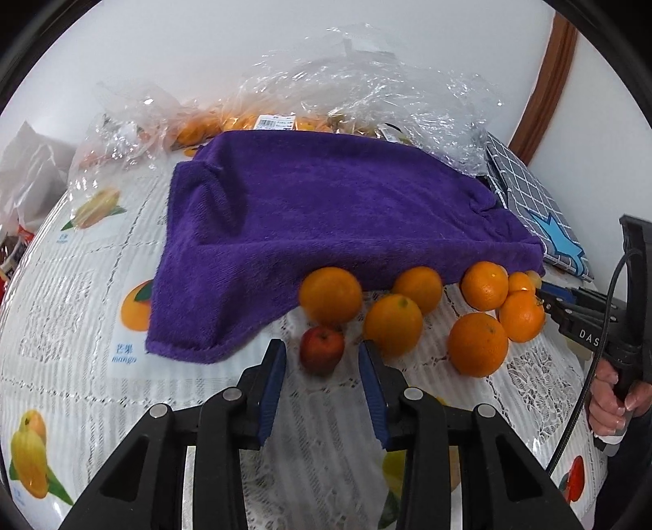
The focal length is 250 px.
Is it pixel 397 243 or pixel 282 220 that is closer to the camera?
pixel 397 243

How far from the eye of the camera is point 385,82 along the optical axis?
0.978 feet

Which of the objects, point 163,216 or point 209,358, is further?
point 163,216

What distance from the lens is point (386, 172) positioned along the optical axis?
286 mm

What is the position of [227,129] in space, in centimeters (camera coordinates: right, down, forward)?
(-13.7, -22.4, 29.8)

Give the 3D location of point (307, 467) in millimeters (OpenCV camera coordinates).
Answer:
(-7, 83, 90)

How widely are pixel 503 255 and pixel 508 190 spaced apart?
21.2cm

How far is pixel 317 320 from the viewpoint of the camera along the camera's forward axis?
0.126 meters

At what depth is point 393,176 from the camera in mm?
283

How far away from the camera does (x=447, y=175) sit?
0.300m

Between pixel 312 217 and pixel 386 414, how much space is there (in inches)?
6.42

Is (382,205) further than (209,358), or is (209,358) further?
(382,205)

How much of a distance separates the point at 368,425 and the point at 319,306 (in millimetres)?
65

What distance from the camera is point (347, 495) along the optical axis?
8.2cm

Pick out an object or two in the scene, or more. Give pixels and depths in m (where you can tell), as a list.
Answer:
- white lace tablecloth (73, 326)
- big purple towel (326, 228): 0.191 m
- small red apple (322, 349): 0.113 m

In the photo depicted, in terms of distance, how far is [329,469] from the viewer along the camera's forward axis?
90mm

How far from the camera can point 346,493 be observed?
8.3cm

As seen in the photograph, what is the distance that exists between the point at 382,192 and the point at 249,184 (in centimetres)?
13.5
